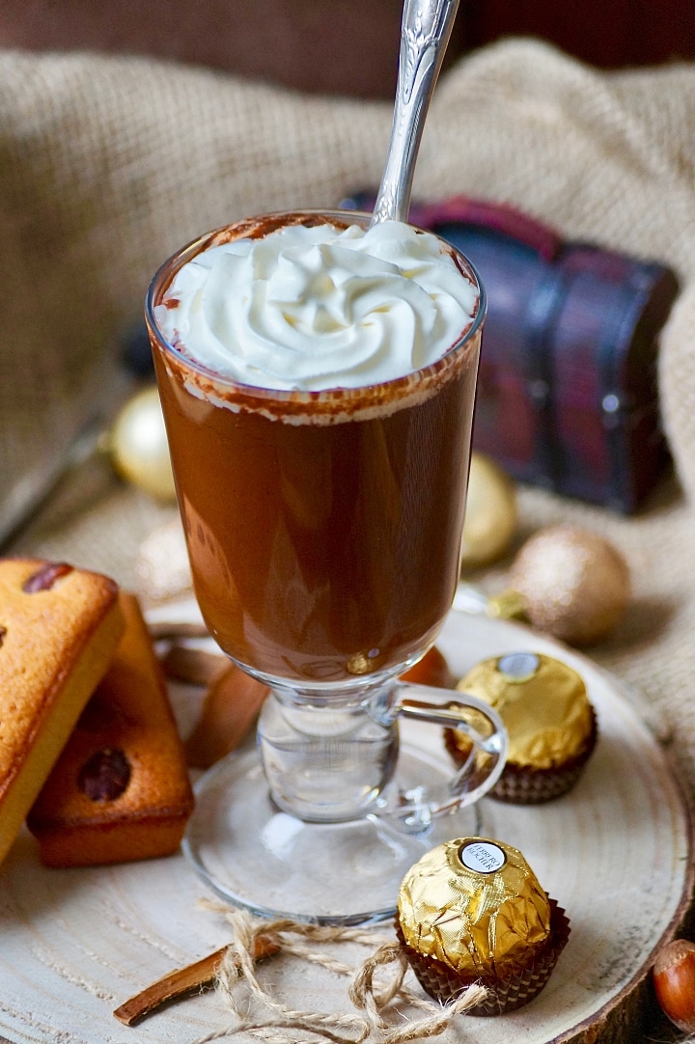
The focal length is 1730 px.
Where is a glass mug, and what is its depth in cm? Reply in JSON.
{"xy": [324, 614], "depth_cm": 36.5}
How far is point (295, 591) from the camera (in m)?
0.363
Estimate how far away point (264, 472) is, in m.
0.347
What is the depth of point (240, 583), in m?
0.369
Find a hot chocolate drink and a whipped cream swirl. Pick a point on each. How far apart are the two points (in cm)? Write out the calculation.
Hot chocolate drink: at (319, 434), depth ≈ 33.8 cm
Whipped cream swirl: at (318, 306), depth ≈ 34.2 cm
Difference across the image ≈ 2.6 cm
Depth difference = 34.2 - 33.8 = 0.4 cm
Distance = √(difference across the image² + depth difference²) = √(2.6² + 0.4²) = 2.6 cm
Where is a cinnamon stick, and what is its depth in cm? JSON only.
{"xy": [184, 981], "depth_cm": 37.8}
